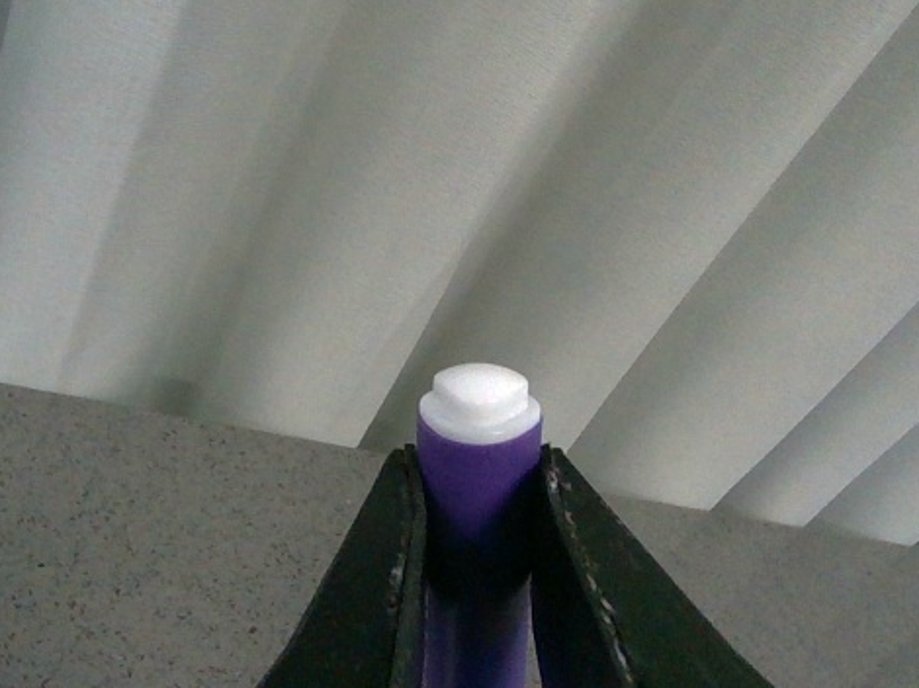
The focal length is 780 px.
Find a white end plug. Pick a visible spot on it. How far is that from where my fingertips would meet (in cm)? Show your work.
Where the fingertips would meet: pixel (466, 480), depth ≈ 10.2 cm
White end plug: pixel (480, 399), depth ≈ 8.9 cm
Forward = object depth - fingertip depth = 8.9 - 10.2 = -1.3 cm
Right of the fingertips ≈ 0.0 cm
Down from the fingertips ≈ -1.2 cm
Straight-line distance = √(forward² + right² + down²) = √((-1.3)² + 0.0² + (-1.2)²) = 1.8 cm
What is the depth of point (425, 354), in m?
0.482
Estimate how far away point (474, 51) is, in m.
0.343
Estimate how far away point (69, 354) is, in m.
0.387
